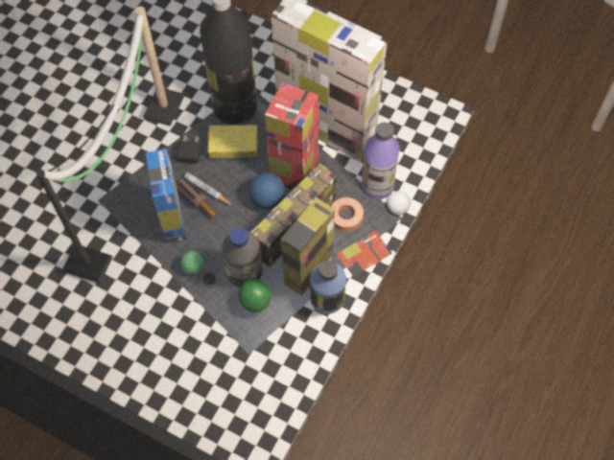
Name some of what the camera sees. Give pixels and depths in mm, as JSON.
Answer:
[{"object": "bottle", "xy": [229, 62], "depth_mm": 1599}]

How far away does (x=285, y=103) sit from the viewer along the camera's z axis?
1519 mm

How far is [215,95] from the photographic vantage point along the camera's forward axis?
1.70 m

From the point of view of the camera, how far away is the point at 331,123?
1675mm

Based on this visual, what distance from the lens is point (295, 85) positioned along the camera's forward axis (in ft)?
5.39

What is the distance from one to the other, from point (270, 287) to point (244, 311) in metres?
0.06

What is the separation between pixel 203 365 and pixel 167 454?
6.67 inches

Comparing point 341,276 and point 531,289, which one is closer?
point 341,276

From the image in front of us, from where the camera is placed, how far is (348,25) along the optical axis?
1493 mm

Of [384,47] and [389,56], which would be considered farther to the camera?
[389,56]

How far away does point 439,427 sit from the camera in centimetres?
213.0

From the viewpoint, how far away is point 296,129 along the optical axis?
59.53 inches

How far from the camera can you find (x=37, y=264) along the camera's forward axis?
1.64 meters

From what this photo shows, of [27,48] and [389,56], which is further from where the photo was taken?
[389,56]

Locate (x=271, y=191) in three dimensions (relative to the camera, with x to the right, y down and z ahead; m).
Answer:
(-0.064, -0.069, 1.632)

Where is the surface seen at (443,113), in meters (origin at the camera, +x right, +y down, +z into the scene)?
(0.266, -0.226, 1.779)

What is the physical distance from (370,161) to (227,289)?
0.34 m

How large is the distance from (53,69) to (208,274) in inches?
22.15
